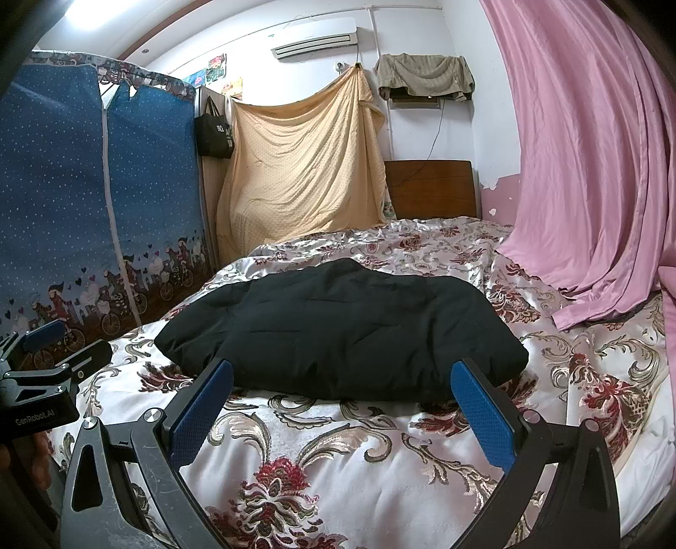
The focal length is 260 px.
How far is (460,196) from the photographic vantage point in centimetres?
180.5

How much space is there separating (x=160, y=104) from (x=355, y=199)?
143.7cm

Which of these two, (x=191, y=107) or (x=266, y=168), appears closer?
(x=191, y=107)

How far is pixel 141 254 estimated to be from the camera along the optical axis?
910 mm

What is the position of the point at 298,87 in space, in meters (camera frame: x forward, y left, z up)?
(1.757, 0.354, 1.715)

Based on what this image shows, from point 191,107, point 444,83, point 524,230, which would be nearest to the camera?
point 524,230

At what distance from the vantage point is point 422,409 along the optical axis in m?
0.27

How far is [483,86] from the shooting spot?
4.053 ft

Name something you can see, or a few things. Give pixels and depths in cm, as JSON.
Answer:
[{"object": "floral satin bed", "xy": [338, 464], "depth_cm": 15.5}, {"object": "bulky black padded garment", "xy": [342, 333], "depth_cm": 30.4}]

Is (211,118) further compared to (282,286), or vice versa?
(211,118)

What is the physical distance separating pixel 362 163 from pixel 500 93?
1.14 m

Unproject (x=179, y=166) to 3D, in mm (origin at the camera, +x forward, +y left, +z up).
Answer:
(1141, 892, 664)

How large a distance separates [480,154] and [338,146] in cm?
112.6

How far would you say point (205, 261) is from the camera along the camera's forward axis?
141.7cm

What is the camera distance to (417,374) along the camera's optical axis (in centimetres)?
26.3

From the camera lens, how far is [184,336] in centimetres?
34.4

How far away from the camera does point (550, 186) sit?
2.219 feet

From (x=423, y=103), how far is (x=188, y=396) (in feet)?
7.70
